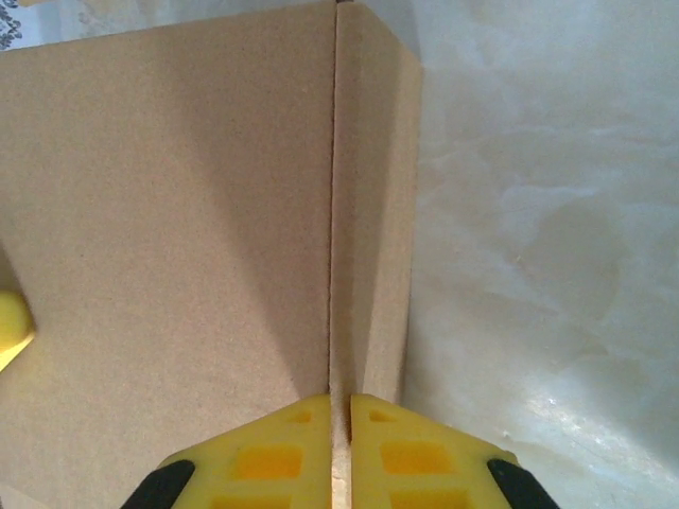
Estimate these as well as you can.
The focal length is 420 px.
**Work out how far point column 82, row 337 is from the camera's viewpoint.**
The depth is 5.0 inches.

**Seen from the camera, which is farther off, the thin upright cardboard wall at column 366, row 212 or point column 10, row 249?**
It's point column 10, row 249.

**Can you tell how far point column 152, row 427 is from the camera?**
Estimated at 4.8 inches.

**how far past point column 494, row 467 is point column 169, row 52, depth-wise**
Depth difference is 1.4 inches.

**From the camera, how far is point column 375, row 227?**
Looks like 3.7 inches.

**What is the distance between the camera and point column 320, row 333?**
Close to 3.5 inches.

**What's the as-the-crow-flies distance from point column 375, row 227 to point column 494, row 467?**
Around 2.0 inches, point to point.

